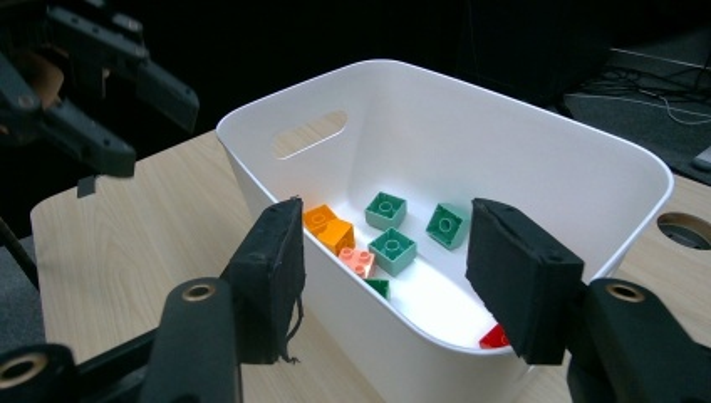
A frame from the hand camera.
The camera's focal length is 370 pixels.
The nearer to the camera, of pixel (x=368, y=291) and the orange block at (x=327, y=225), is pixel (x=368, y=291).
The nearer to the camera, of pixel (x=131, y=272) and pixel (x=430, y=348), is pixel (x=430, y=348).
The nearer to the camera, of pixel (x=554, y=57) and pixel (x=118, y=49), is pixel (x=118, y=49).
